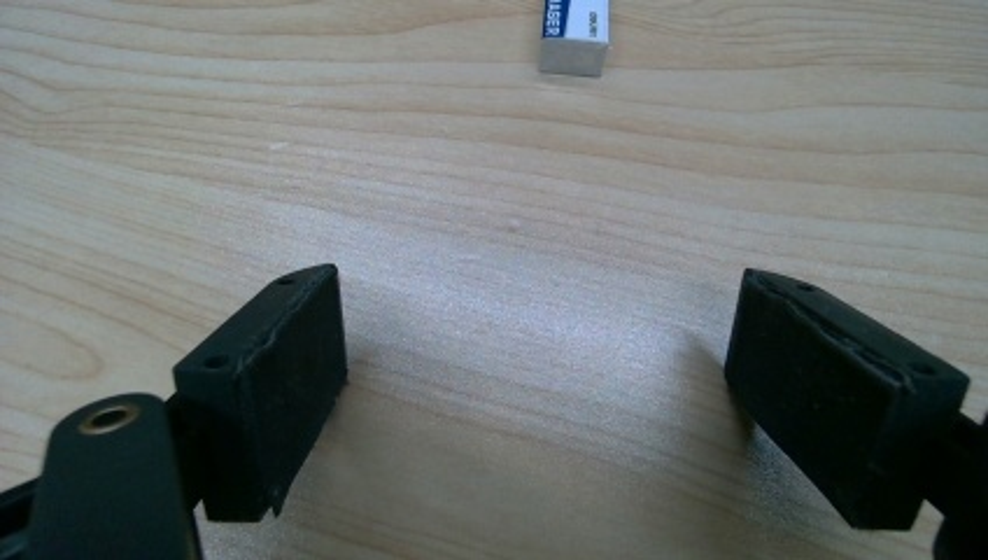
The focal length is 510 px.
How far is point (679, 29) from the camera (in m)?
0.15
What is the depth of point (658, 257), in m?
0.11
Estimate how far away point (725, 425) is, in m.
0.10
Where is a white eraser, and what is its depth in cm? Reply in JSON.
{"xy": [586, 40], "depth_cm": 13.0}
